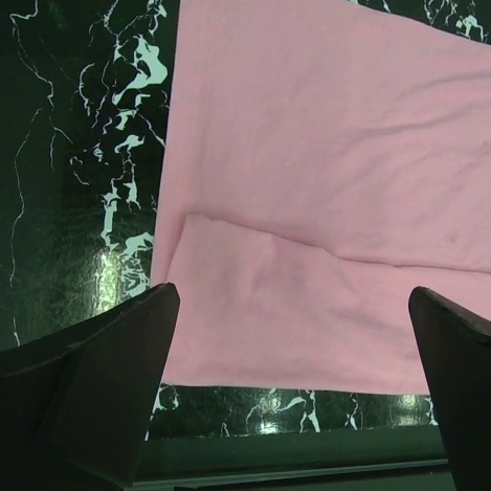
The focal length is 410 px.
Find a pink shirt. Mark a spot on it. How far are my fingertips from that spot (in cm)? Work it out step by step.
Where the fingertips would meet: at (293, 296), depth ≈ 14.9 cm
Pink shirt: at (361, 155), depth ≈ 35.9 cm
Forward = object depth - fingertip depth = 35.9 - 14.9 = 21.0 cm
Right of the fingertips ≈ 5.7 cm
Down from the fingertips ≈ -9.7 cm
Straight-line distance = √(forward² + right² + down²) = √(21.0² + 5.7² + (-9.7)²) = 23.8 cm
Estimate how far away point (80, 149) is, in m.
0.302
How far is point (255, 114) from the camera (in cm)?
33.6
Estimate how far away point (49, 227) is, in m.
0.295
